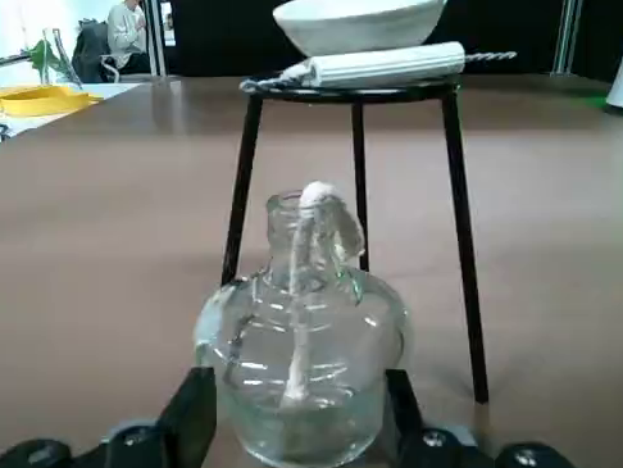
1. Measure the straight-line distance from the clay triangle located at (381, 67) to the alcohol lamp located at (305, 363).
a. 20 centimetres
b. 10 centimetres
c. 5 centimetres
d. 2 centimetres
b.
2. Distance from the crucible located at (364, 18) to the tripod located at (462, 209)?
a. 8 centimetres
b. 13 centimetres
a.
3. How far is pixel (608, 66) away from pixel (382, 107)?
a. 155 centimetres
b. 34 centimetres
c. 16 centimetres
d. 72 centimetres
d.
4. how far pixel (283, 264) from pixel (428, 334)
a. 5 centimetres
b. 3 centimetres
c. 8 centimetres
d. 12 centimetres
d.
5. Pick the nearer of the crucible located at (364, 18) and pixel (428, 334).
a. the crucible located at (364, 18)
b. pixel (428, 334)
a.
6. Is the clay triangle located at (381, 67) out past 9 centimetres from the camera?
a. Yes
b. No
a.
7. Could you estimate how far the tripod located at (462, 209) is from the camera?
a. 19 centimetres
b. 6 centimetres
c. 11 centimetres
a.
